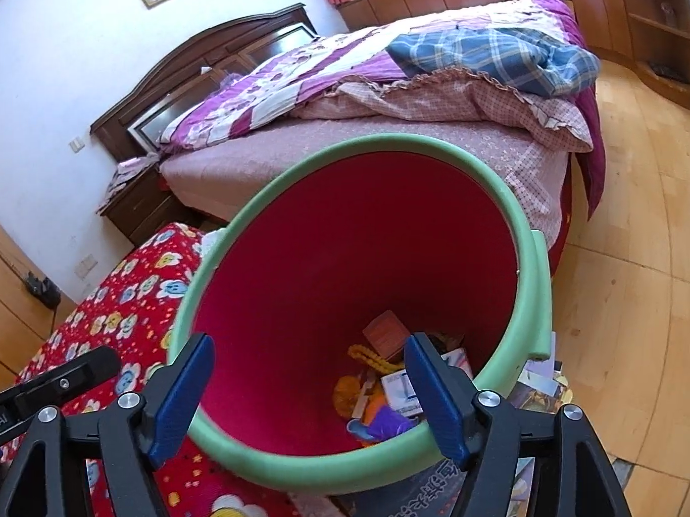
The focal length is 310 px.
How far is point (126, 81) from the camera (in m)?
1.62
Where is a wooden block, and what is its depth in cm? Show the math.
Location: (385, 333)
Endpoints: (372, 347), (401, 322)
Apparent span = √((401 - 372)² + (347 - 322)²) = 38 px
Real span ≈ 4.5 cm
Distance from the camera = focal length · real span / apparent span = 310 · 4.5 / 38 = 36.7 cm
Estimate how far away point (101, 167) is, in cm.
167.8
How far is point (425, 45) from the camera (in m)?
0.44
